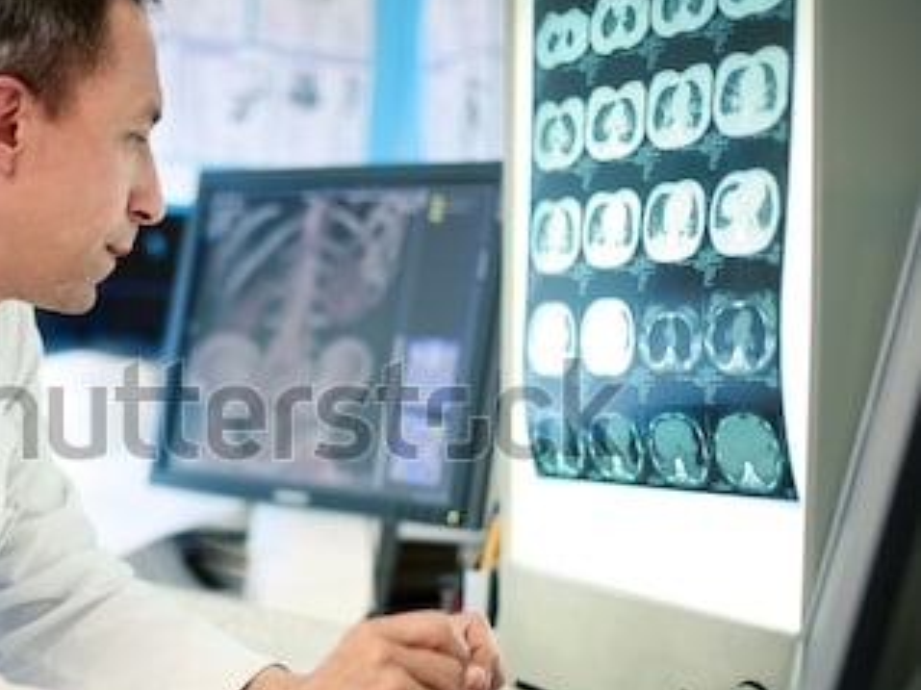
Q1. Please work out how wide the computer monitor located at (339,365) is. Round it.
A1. 0.4 m

